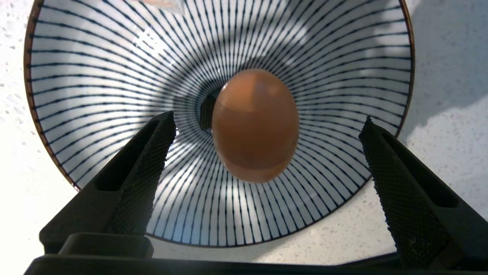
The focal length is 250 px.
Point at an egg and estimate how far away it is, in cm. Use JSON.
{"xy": [255, 126], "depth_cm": 10.9}
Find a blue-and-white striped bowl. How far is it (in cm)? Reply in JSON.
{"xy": [95, 57], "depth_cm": 11.8}
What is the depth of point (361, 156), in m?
0.153
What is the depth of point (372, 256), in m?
0.251
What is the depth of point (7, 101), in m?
0.132
